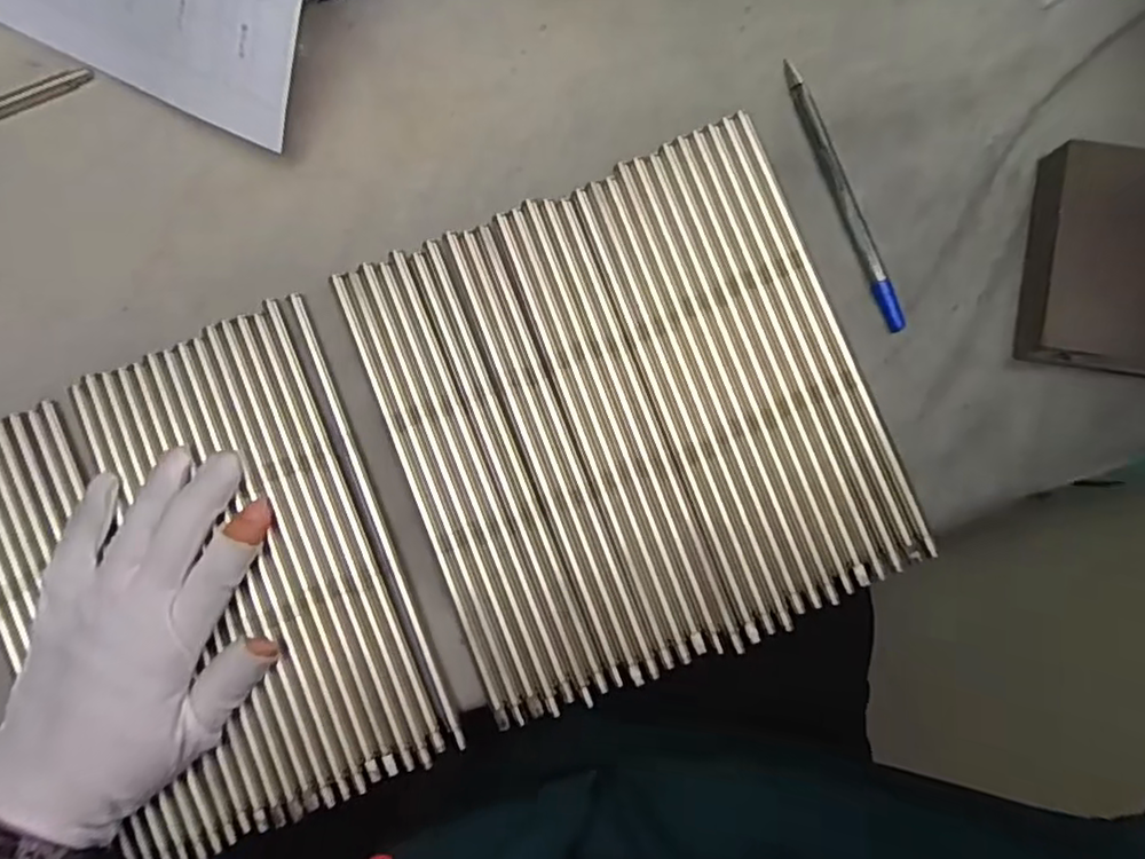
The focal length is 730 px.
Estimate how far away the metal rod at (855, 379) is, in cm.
34.2
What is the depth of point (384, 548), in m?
0.343
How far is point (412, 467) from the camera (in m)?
0.341
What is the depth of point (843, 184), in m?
0.347
